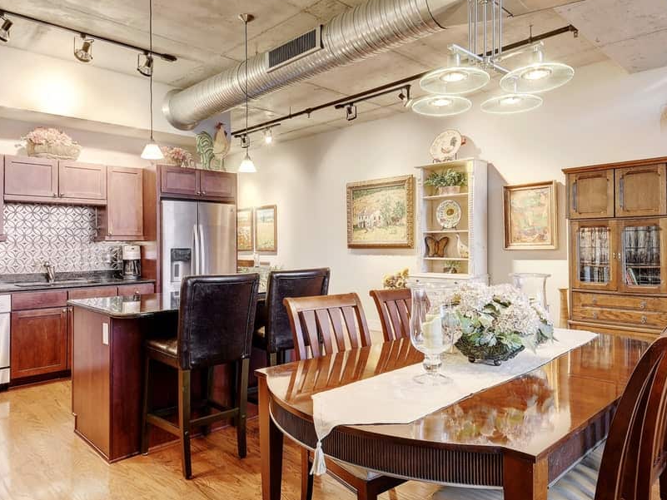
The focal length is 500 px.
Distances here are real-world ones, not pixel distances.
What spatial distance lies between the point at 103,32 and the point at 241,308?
121 inches

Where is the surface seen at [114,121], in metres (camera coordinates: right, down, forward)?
(-2.32, -1.37, 5.39)

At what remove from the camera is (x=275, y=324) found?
3204 mm

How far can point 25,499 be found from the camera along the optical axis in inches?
99.7

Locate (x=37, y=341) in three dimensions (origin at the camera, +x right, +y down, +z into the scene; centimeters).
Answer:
(-266, 83, 462)

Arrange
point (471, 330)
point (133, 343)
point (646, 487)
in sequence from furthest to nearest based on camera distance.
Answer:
1. point (133, 343)
2. point (471, 330)
3. point (646, 487)

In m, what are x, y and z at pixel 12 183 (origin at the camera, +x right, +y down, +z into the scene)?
(-3.07, -0.64, 4.90)

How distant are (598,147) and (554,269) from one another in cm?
126

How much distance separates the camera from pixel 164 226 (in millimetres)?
5547

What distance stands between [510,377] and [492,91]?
449 cm

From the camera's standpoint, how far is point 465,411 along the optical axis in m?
1.37

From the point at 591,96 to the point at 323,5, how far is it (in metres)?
2.76

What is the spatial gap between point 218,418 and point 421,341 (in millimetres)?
1744

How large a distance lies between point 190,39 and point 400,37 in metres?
2.13

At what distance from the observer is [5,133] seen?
5.21m

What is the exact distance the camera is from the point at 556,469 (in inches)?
46.4

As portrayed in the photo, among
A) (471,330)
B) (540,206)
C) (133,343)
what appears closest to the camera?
(471,330)

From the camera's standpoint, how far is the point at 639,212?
4056 mm

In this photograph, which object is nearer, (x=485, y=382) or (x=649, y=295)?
(x=485, y=382)

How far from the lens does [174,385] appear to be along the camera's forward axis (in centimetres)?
336

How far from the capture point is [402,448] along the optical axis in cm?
122

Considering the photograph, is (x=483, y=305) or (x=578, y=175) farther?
(x=578, y=175)

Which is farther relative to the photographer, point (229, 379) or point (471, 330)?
point (229, 379)
